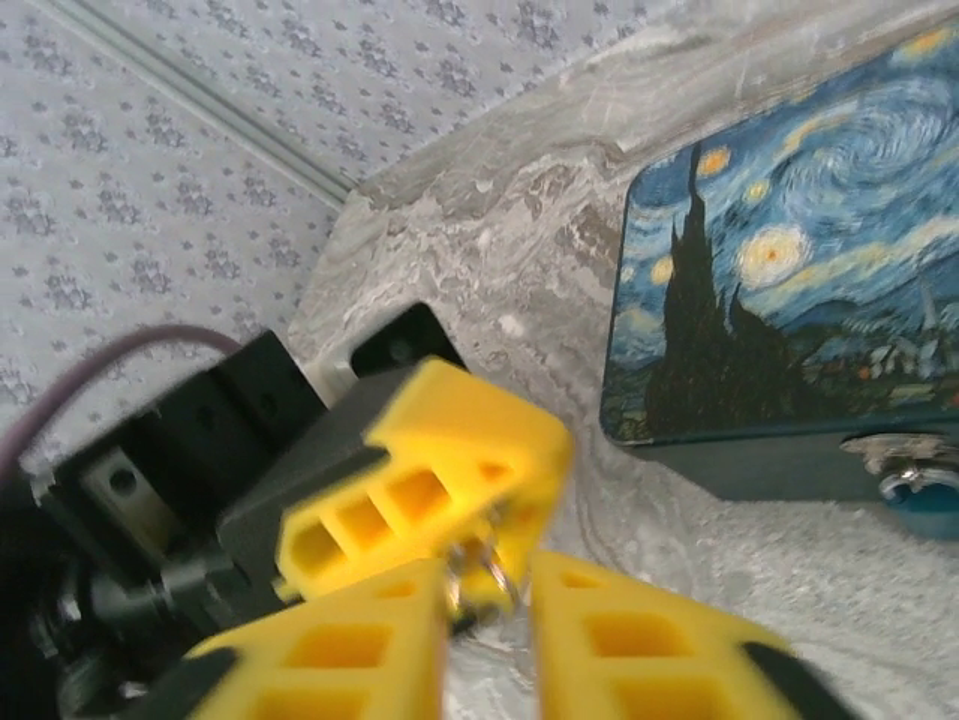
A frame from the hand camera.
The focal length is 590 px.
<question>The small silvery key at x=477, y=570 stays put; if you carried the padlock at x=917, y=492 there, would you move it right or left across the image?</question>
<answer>Left.</answer>
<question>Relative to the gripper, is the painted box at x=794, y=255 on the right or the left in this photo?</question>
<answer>Right.</answer>
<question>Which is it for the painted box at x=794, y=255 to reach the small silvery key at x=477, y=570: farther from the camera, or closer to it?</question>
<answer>Closer.</answer>
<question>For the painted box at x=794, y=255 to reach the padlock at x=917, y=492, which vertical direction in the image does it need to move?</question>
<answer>Down.</answer>
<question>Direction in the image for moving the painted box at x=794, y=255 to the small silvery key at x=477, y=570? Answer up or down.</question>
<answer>Down.</answer>
